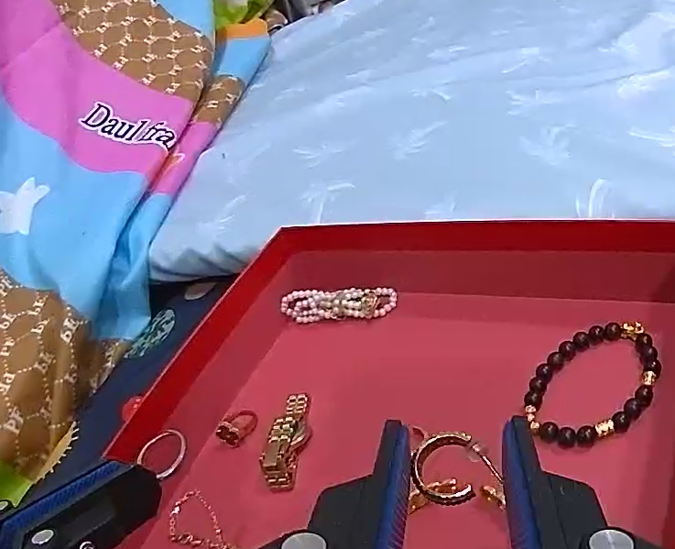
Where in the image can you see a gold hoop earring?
(444, 465)

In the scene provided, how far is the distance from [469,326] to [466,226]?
0.05 meters

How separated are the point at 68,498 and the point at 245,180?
1.087 feet

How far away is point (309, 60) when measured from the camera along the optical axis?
0.69 m

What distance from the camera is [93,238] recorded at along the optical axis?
41.9 centimetres

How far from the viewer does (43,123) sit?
0.50m

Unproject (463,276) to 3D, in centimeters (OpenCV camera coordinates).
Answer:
(6.7, 0.1, 29.7)

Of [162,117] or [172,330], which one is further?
[162,117]

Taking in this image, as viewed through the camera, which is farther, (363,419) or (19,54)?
(19,54)

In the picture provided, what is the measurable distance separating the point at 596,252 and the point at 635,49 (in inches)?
10.80

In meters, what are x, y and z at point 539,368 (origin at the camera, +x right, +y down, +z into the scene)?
(0.090, 0.042, 0.240)

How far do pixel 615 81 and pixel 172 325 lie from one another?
37.8cm

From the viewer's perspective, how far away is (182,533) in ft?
0.83

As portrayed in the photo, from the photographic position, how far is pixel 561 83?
1.298ft

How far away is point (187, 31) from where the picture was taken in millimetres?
626

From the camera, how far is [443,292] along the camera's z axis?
0.31 m

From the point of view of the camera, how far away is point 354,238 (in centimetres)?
32.2

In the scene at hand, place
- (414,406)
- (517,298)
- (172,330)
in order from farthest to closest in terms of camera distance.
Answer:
(172,330) → (517,298) → (414,406)
